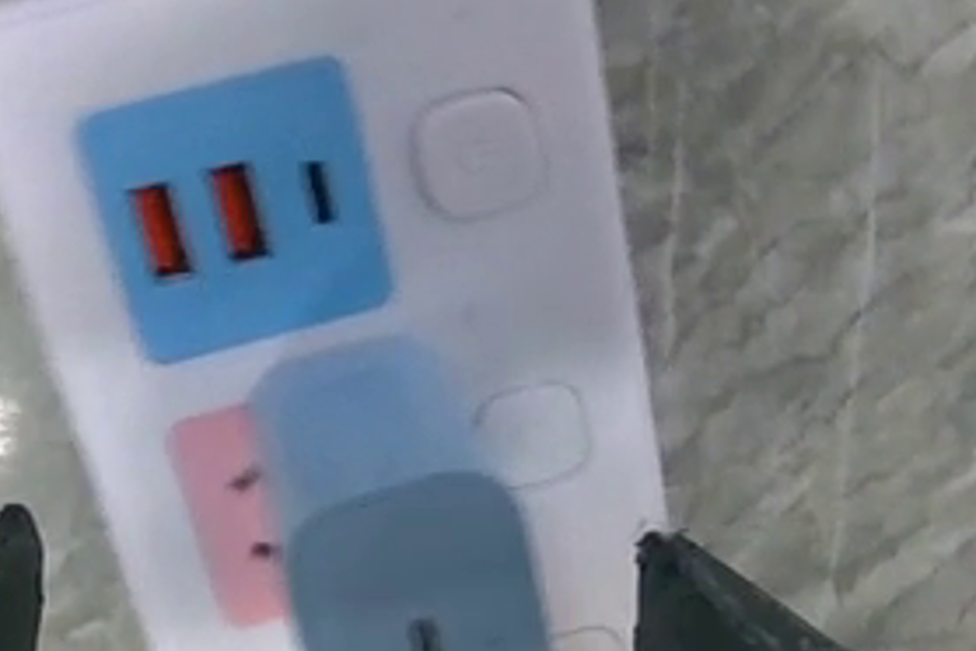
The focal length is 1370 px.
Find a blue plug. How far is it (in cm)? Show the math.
Location: (414, 596)
Edges: (293, 597), (525, 544)
Size in the image = sqrt((525 - 293)^2 + (597 - 544)^2) = 238 px
Real size: about 2.6 cm
Distance = focal length * real size / size in the image = 1370 * 2.6 / 238 = 15.0 cm
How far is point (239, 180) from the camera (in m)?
0.171
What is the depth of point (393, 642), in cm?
15.1
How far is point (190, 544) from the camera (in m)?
0.189
